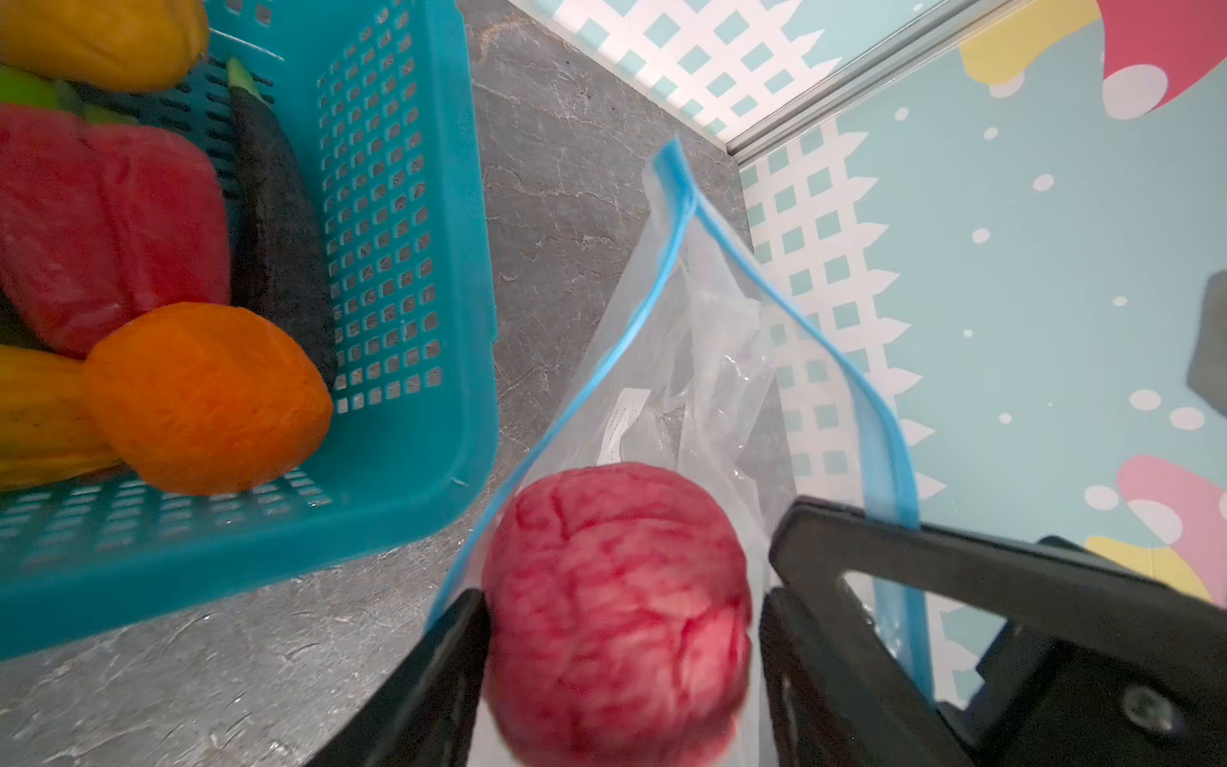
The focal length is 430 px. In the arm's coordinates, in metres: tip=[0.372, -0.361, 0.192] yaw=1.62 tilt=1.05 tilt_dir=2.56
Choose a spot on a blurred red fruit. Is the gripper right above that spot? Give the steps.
Blurred red fruit: at (617, 611)
Spot straight below the gripper: (617, 618)
Error right in the image ≈ -0.013 m
Error up in the image ≈ 0.005 m
Image right, in the arm's axes = (cos(yaw), sin(yaw)) = (cos(1.62), sin(1.62)) = (-0.049, 0.999)
Image up, in the arm's axes = (-sin(yaw), cos(yaw)) = (-0.999, -0.049)
Move = error right * image right + error up * image up = -0.013 * (-0.049, 0.999) + 0.005 * (-0.999, -0.049) = (-0.004, -0.013) m
New position = tip + move = (0.372, -0.361) + (-0.004, -0.013) = (0.368, -0.374) m
Distance to move = sqrt((-0.004)^2 + (-0.013)^2) = 0.014 m
Lined up (within 0.02 m)? 0.014 < 0.02, so yes
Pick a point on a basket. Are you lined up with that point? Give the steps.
Basket: at (398, 266)
Spot straight below the gripper: (617, 618)
Error right in the image ≈ -0.024 m
Error up in the image ≈ 0.117 m
Image right, in the arm's axes = (cos(yaw), sin(yaw)) = (cos(1.62), sin(1.62)) = (-0.049, 0.999)
Image up, in the arm's axes = (-sin(yaw), cos(yaw)) = (-0.999, -0.049)
Move = error right * image right + error up * image up = -0.024 * (-0.049, 0.999) + 0.117 * (-0.999, -0.049) = (-0.116, -0.030) m
New position = tip + move = (0.372, -0.361) + (-0.116, -0.030) = (0.256, -0.391) m
Distance to move = sqrt((-0.116)^2 + (-0.030)^2) = 0.120 m
Lined up (within 0.02 m)? 0.120 >= 0.02, so no
